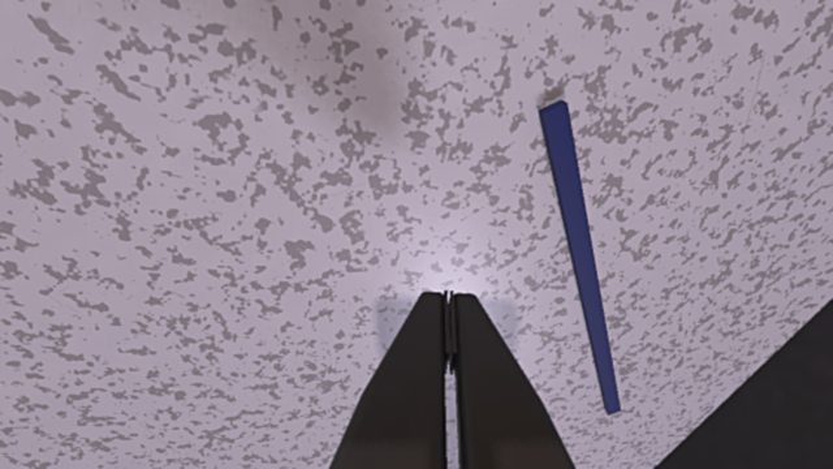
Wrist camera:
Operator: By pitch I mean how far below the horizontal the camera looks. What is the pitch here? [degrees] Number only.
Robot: 55
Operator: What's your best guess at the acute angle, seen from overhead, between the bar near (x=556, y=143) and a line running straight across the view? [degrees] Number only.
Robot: 67
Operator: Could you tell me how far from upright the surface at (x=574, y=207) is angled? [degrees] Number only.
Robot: 90
